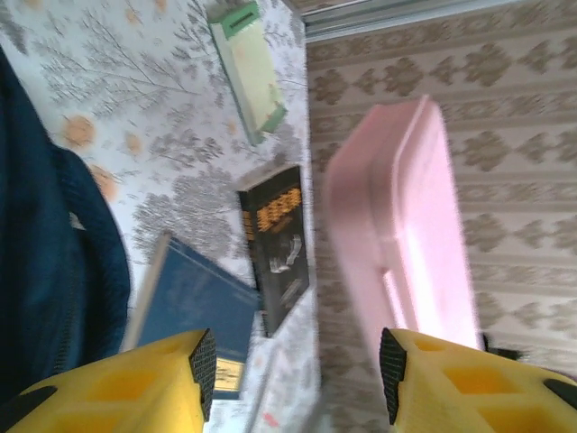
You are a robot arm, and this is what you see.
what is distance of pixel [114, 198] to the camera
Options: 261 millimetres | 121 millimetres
261 millimetres
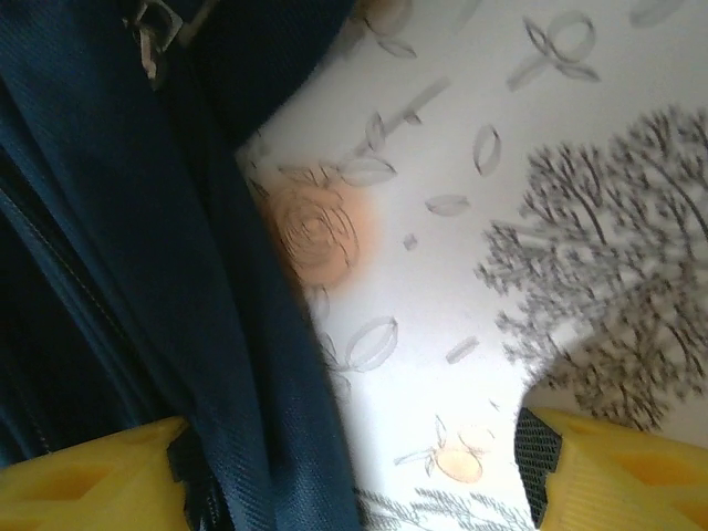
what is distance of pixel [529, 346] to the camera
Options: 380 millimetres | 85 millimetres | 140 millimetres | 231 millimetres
85 millimetres
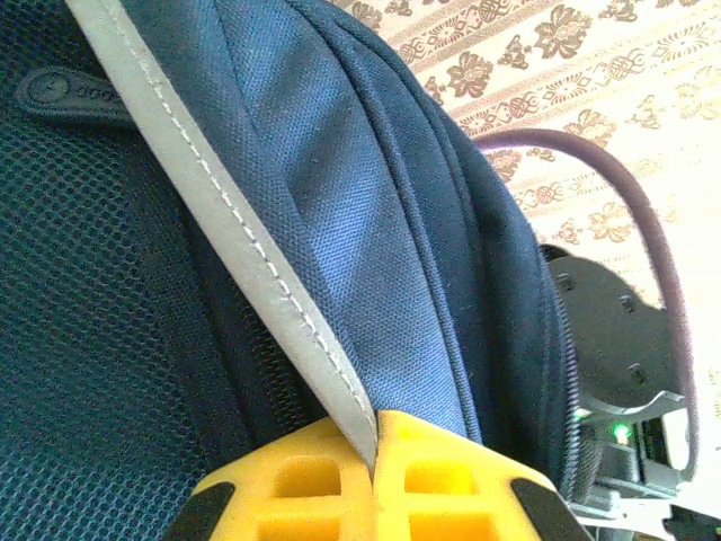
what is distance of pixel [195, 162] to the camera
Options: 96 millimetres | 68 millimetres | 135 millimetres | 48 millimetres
68 millimetres
